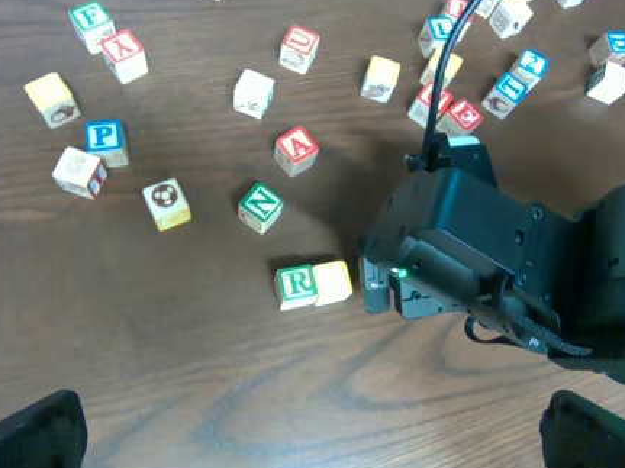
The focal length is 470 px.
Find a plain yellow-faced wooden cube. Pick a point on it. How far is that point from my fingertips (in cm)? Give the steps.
Where the fingertips would meet: at (304, 419), depth: about 9.5 cm
Plain yellow-faced wooden cube: at (334, 283), depth: about 40.0 cm
Ahead = object depth - fingertip depth = 40.0 - 9.5 = 30.5 cm
Right of the fingertips: about 2.2 cm
Down from the fingertips: about -0.8 cm
Total distance = sqrt(ahead^2 + right^2 + down^2) = sqrt(30.5^2 + 2.2^2 + (-0.8)^2) = 30.6 cm
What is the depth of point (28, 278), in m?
0.386
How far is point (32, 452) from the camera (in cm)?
8.1
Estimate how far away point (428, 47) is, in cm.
51.4
